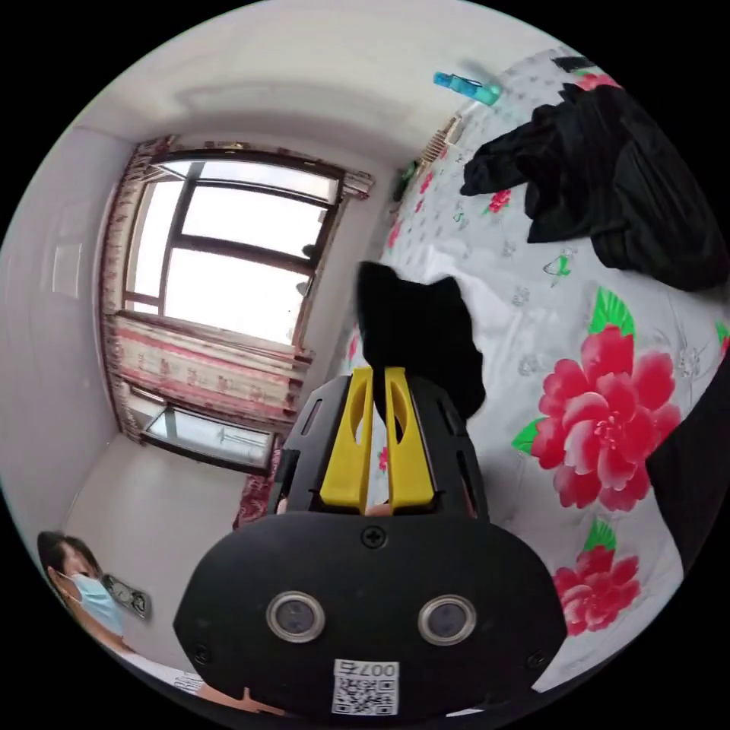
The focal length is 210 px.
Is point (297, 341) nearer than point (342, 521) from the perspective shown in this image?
No

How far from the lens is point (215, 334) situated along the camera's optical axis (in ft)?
5.158

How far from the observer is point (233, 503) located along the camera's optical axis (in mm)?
1606

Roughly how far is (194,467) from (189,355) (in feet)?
3.873

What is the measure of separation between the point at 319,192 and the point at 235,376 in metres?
1.955

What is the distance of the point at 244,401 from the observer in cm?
177.8

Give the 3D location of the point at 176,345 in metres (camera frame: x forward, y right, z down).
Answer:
(1.477, -1.743, -0.244)

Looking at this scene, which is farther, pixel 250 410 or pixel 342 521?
pixel 250 410

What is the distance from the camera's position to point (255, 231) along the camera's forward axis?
5.458 feet

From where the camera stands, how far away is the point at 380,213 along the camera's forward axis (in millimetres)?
1567

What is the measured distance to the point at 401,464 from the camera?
0.068m

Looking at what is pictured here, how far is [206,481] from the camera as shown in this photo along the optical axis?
64.42 inches

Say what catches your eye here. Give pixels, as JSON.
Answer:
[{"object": "window", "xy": [236, 243]}, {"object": "blue bottle", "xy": [465, 82]}]

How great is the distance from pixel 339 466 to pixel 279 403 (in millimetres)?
1991

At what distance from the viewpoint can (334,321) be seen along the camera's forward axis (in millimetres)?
1765

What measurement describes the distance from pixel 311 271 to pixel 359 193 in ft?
2.752

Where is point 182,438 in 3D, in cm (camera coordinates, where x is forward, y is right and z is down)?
(162.0, -186.3, 66.9)
